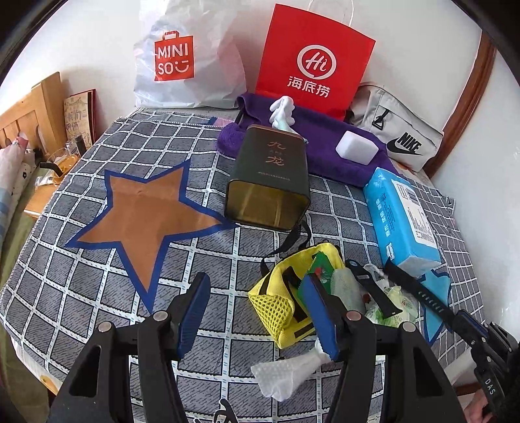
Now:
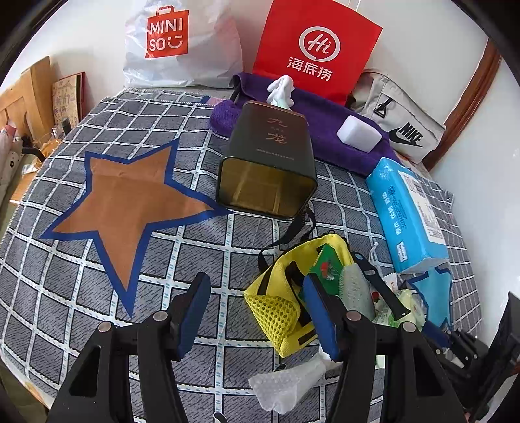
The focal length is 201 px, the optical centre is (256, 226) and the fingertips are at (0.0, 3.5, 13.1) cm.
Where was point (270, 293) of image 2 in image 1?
[269, 292]
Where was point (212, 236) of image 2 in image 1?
[221, 247]
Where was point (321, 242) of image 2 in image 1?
[316, 250]
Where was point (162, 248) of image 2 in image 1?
[178, 256]
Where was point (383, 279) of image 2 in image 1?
[376, 283]
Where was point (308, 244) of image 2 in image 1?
[304, 252]
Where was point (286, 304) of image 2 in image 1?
[282, 301]
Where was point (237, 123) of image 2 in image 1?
[242, 146]
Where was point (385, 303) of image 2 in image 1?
[374, 301]
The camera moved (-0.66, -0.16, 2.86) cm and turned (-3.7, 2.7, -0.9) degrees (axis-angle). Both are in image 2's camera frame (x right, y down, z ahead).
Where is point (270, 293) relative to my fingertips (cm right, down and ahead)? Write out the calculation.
Same point in image 1: (269, 292)
Lens distortion: small
Without the rotation = (269, 292) rotated by (3.7, -2.7, 0.9) degrees = (258, 278)
Shift in y = 278 - 293 = -15 px
Pixels from centre = 278 - 226 = 52 px
Depth = (focal length × move down - pixels from centre × move ahead) / shift = (201 × (-0.16) - 52 × 2.86) / (-15) = (-32.16 - 148.72) / (-15) = -180.88 / (-15) = 12.1 cm
Right of the camera ≈ 0.8 cm
Down from the camera ≈ 4.2 cm
Offset = (right, down, depth) - fingertips = (0.8, 4.2, 12.1) - (0.0, 3.5, 13.1) = (0.8, 0.7, -1.0) cm
If I closed now, would that point be between the fingertips? yes
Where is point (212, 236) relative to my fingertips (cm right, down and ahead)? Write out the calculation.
Same point in image 1: (221, 247)
Lens distortion: small
Without the rotation = (221, 247) rotated by (3.7, -2.7, 0.9) degrees = (211, 233)
Shift in y = 233 - 236 = -3 px, too small to triangulate
Depth ≈ 16.9 cm
Right of the camera = (x - centre x) × depth / focal length = (212 - 256) × 16.9 / 201 = -3.7 cm
Down from the camera = (y - centre y) × depth / focal length = (236 - 226) × 16.9 / 201 = 0.8 cm
Offset = (right, down, depth) - fingertips = (-3.7, 0.8, 16.9) - (0.0, 3.5, 13.1) = (-3.7, -2.7, 3.8) cm
If I closed now, would that point be between the fingertips? no
